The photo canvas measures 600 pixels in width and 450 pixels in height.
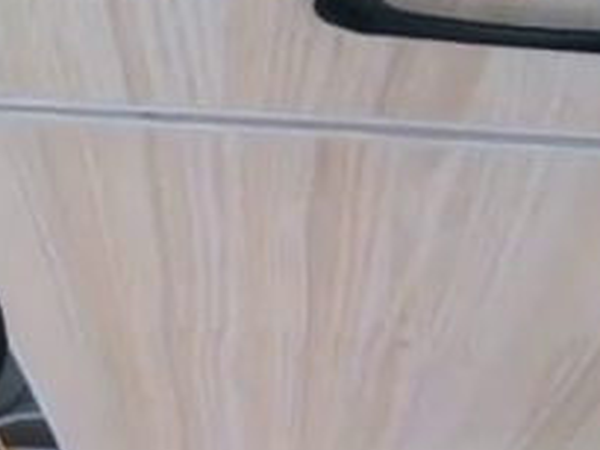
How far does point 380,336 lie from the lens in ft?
1.51

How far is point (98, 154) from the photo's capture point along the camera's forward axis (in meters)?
0.36

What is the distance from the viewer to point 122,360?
487mm

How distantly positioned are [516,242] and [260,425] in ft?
0.72

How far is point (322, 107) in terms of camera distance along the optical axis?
332 mm

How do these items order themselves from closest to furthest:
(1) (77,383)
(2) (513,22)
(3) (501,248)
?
(2) (513,22)
(3) (501,248)
(1) (77,383)

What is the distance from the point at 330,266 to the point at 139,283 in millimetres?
87

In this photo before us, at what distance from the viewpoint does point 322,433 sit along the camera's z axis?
55.6 cm

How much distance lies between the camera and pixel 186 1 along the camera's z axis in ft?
0.98

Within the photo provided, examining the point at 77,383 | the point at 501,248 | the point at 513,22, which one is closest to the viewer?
the point at 513,22

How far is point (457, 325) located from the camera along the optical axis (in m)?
0.45

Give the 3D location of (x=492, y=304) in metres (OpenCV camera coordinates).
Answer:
(0.087, 0.037, 0.433)

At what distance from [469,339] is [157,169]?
18.1 centimetres

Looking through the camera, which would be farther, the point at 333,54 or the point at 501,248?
the point at 501,248

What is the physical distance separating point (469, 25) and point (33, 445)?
0.79 meters

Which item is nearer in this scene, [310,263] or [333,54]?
[333,54]

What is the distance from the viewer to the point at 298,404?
523 millimetres

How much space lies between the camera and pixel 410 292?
42.6 centimetres

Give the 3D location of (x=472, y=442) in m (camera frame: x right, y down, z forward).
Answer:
(0.101, 0.130, 0.557)

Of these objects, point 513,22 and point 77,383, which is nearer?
point 513,22

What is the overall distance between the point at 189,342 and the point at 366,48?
8.25 inches

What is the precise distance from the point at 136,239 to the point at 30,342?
112 millimetres

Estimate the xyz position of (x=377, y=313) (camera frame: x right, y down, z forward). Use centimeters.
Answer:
(3.5, 4.2, 44.1)
